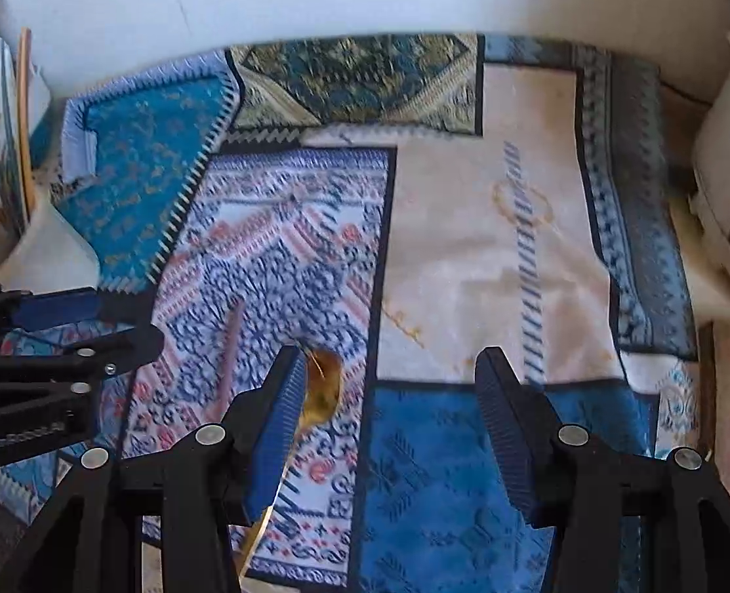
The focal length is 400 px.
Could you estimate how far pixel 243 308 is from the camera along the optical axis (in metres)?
0.28

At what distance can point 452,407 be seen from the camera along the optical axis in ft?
0.77

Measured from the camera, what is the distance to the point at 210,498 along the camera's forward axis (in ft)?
0.21

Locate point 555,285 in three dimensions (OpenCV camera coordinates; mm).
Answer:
(131, -6, 258)

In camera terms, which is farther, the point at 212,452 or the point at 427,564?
the point at 427,564

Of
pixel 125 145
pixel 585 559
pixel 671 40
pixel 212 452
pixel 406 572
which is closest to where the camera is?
pixel 585 559

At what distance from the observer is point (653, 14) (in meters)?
0.22

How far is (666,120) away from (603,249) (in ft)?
0.49

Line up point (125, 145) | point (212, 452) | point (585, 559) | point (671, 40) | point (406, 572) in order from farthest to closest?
point (125, 145)
point (671, 40)
point (406, 572)
point (212, 452)
point (585, 559)

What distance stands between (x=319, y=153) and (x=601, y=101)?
25.9 cm

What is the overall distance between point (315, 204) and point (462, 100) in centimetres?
17.2

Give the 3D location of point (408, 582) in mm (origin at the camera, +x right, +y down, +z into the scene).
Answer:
(22, 169, 193)

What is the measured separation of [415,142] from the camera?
0.32m

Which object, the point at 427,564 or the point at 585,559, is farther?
the point at 427,564

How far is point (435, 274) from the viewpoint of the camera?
0.27 meters

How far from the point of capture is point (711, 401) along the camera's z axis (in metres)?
0.20

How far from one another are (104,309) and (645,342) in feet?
1.36

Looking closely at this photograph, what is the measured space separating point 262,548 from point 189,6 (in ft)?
1.49

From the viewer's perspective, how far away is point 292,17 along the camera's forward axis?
303 mm

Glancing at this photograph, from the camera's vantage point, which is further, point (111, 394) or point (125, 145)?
point (125, 145)

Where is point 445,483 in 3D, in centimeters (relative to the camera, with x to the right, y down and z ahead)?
(4.6, 11.1, 21.7)

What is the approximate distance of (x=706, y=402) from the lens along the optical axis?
0.673 ft

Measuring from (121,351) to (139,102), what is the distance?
1.264 feet
